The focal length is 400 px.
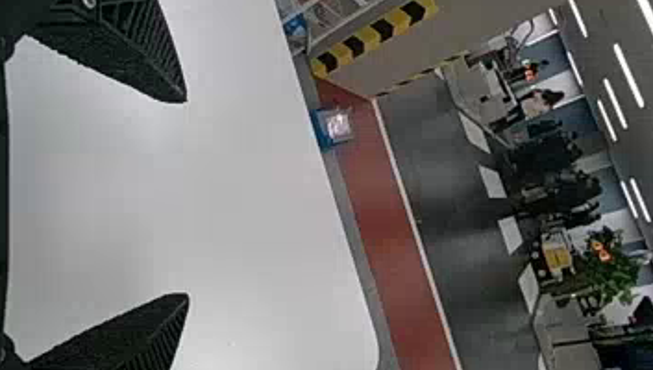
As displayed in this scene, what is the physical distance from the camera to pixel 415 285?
106.66 inches

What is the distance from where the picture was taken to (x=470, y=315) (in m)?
3.450

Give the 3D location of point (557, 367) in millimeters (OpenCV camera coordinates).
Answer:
(3441, 2713, 5705)

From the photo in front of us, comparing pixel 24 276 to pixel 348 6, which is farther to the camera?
pixel 348 6

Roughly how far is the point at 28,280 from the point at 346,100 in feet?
8.891

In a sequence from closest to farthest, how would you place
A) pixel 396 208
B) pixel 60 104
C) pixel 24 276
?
pixel 24 276 < pixel 60 104 < pixel 396 208

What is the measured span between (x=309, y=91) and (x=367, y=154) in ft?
2.195

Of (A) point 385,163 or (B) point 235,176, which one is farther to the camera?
(A) point 385,163

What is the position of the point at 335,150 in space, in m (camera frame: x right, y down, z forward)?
(0.057, -0.202, 2.397)

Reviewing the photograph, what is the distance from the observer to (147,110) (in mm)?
321

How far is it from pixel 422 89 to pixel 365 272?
3269mm

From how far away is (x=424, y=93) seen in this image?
4925 mm

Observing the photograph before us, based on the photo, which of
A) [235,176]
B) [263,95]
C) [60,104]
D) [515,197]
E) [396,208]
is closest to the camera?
[60,104]

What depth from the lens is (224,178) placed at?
0.366m

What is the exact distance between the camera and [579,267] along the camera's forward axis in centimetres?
803.0

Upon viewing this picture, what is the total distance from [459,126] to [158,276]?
244.21 inches

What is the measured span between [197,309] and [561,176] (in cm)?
1076.7

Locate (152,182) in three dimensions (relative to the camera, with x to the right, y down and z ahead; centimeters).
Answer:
(-12.8, -0.2, 30.2)

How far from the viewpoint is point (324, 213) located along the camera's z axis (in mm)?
481

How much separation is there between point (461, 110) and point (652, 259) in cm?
701.4

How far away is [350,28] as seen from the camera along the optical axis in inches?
89.53

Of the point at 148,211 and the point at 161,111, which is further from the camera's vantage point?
the point at 161,111

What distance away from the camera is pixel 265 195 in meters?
0.403
